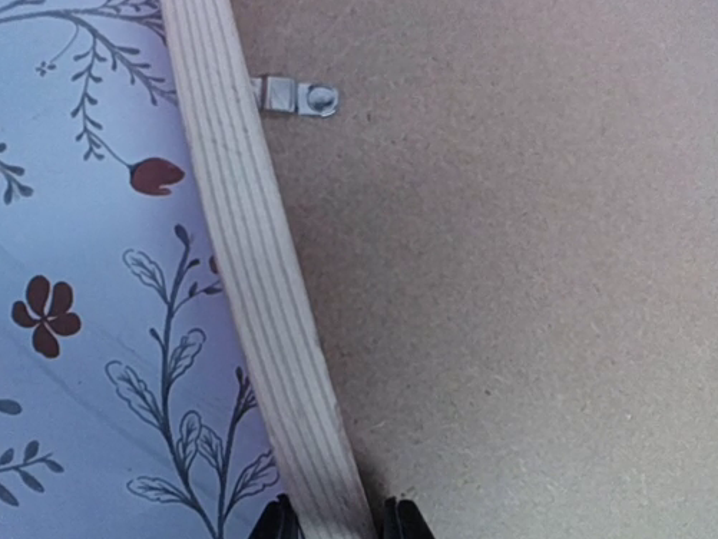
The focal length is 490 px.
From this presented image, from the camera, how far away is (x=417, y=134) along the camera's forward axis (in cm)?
11.0

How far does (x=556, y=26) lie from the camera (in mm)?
125

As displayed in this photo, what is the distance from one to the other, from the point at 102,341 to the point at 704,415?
175mm

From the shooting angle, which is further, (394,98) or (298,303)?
(394,98)

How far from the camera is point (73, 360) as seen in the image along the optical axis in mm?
92

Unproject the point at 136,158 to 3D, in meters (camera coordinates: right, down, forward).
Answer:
(-0.049, -0.025, 0.099)

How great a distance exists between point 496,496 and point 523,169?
82 mm

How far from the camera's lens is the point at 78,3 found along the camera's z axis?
0.317 feet

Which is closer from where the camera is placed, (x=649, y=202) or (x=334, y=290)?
(x=334, y=290)

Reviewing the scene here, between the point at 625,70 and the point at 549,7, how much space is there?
0.031 meters

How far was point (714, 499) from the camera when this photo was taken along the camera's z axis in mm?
129

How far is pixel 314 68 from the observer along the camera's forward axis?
0.106 metres

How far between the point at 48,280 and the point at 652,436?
0.541 ft

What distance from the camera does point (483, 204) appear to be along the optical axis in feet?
0.370

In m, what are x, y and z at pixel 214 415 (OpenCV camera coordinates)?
(-0.031, 0.032, 0.100)

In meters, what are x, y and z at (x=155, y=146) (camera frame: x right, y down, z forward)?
(-0.045, -0.028, 0.101)

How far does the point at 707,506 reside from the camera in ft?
0.420

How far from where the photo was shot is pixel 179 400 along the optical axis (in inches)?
3.87

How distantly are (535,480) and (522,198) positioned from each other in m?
0.072

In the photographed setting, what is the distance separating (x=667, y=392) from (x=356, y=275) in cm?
10.1
